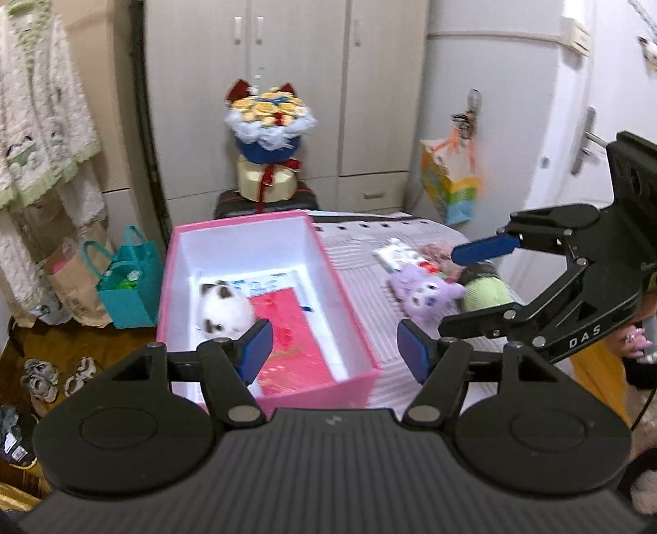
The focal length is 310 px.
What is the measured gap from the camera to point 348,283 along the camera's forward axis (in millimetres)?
525

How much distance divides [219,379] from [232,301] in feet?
0.980

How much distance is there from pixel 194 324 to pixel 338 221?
1.309ft

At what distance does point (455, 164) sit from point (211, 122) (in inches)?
33.09

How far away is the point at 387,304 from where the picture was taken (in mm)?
491

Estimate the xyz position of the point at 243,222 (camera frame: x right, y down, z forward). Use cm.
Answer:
(-13.3, -4.8, 45.1)

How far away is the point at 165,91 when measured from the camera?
2.694 feet

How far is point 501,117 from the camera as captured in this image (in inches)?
30.65

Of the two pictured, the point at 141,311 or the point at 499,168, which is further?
the point at 141,311

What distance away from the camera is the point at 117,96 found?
83.6 cm

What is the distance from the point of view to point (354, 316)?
12.73 inches

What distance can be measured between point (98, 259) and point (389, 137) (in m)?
1.290

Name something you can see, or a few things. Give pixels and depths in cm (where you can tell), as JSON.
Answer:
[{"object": "open pink box", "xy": [353, 329], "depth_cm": 32.5}, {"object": "red packet", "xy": [294, 337], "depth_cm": 40.3}, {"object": "flower bouquet", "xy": [269, 136], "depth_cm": 78.6}, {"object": "teal bag", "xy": [129, 284]}, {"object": "purple plush", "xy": [423, 290], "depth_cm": 45.8}]

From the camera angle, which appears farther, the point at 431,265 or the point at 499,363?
the point at 431,265

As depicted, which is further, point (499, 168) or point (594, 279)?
point (499, 168)

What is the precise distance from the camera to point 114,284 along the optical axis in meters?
0.936

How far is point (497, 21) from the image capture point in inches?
25.70

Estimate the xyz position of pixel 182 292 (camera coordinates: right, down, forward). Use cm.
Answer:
(-21.3, 5.5, 39.8)
